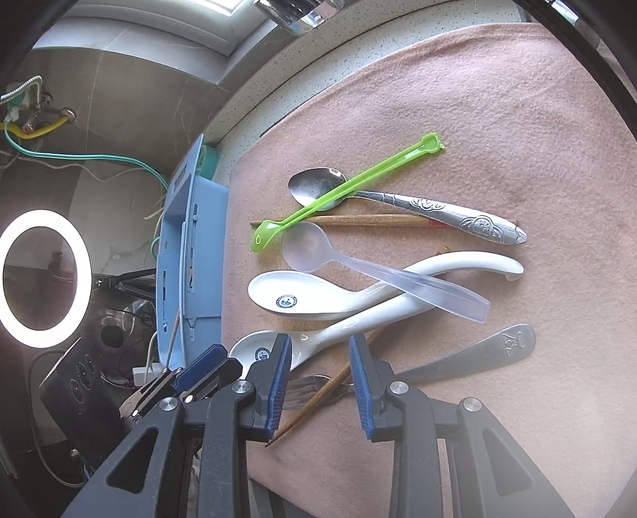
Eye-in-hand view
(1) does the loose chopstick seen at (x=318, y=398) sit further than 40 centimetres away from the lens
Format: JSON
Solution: {"result": false}
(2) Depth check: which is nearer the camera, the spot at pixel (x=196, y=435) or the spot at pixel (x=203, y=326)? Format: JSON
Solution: {"result": "spot at pixel (x=196, y=435)"}
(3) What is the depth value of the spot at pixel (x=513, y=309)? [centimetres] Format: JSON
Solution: {"result_cm": 8.8}
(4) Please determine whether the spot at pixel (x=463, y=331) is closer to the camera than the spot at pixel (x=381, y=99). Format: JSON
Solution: {"result": true}
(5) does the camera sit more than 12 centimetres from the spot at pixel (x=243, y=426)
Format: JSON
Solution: {"result": false}
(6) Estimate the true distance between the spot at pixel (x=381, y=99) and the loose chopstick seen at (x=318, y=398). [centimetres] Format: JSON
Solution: {"result_cm": 22.0}
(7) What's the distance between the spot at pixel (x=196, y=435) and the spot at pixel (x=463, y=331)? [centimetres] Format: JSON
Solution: {"result_cm": 12.4}
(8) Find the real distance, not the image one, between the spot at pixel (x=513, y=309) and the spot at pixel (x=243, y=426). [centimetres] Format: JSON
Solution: {"result_cm": 12.1}
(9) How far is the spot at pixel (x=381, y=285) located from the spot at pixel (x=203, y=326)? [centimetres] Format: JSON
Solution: {"result_cm": 21.4}
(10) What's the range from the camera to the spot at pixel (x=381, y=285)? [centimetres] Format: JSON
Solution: {"result_cm": 12.5}
